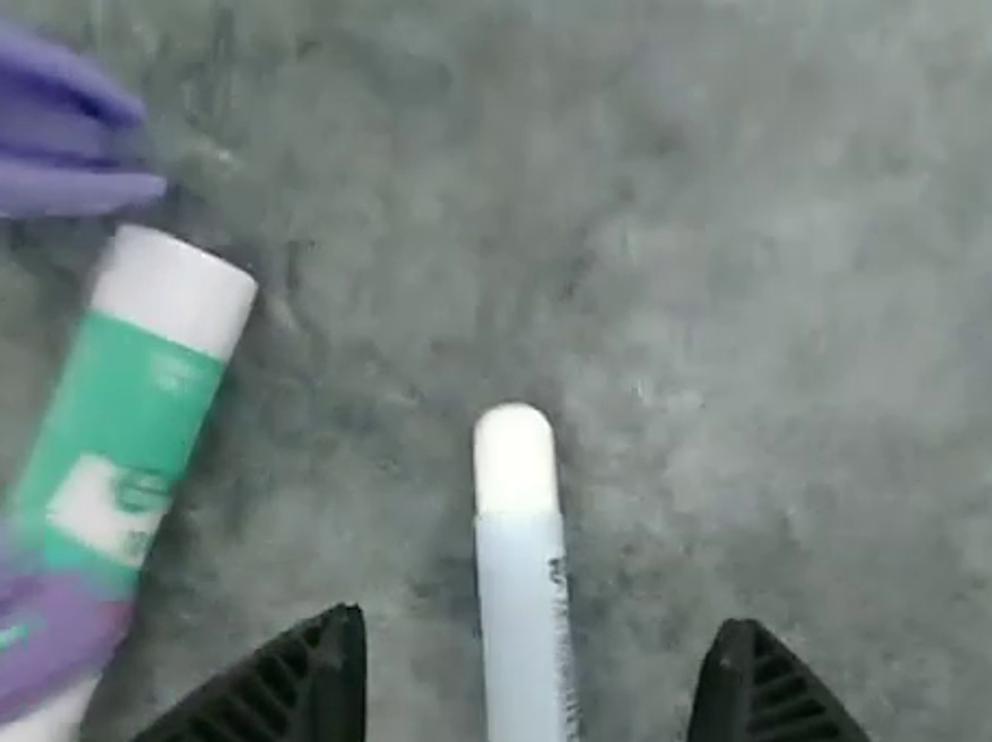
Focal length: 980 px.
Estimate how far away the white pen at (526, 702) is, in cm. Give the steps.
Real span ~ 1.3 cm
Edge pixels: (486, 705), (575, 700)
Span in the image = sqrt((575 - 486)**2 + (705 - 700)**2) = 89 px
Distance = focal length * real span / span in the image = 980 * 1.3 / 89 = 14.3 cm
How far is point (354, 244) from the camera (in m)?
0.156
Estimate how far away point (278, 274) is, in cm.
15.6
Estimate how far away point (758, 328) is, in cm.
15.0
